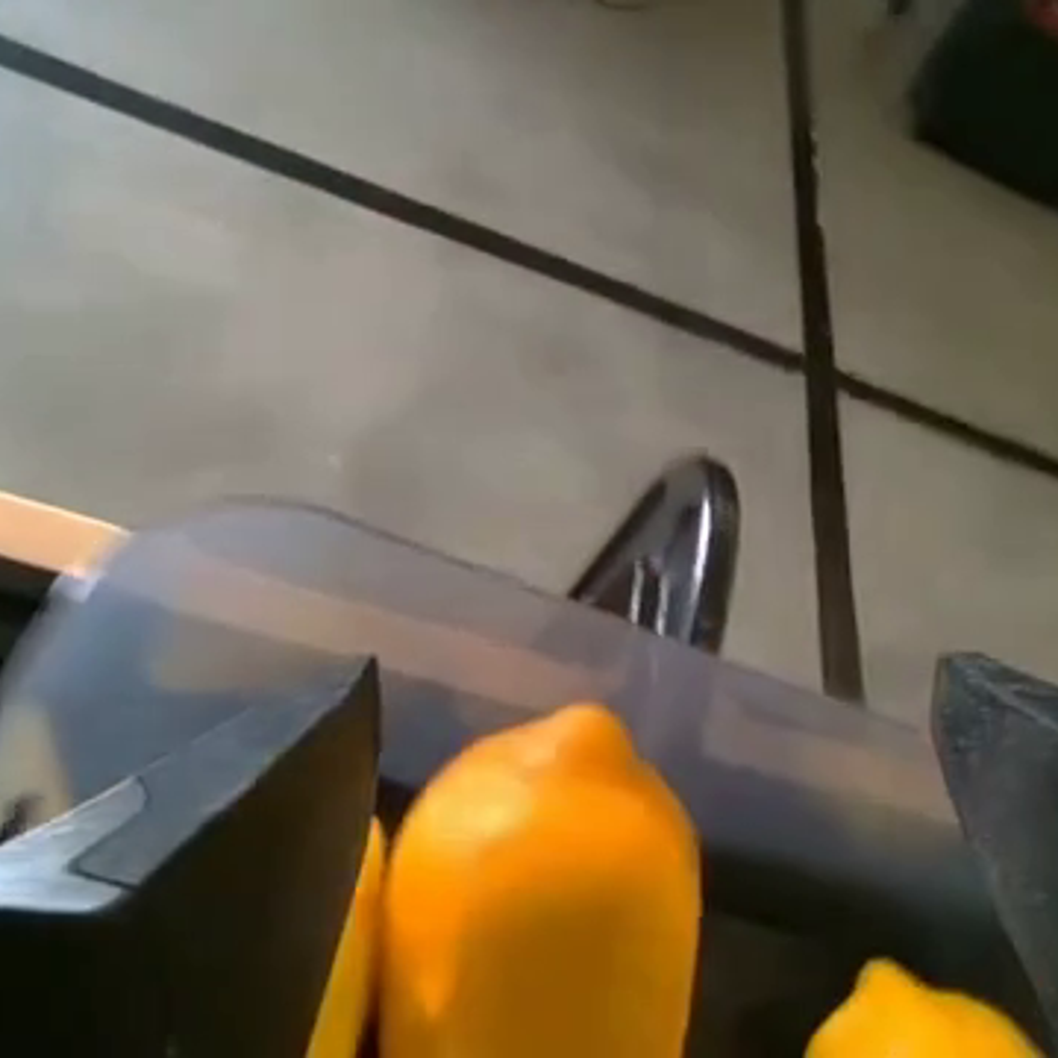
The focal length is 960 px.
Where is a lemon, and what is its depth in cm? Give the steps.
Pixel: (545, 865)
Opposite edges: (383, 881), (700, 881)
Size in the image = 700 − 383 = 317 px
Physical size ≈ 4.5 cm
Depth = focal length × physical size ÷ size in the image = 960 × 4.5 ÷ 317 = 13.6 cm
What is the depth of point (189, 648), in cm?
12.4
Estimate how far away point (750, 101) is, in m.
2.52
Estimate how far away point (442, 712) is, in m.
0.14
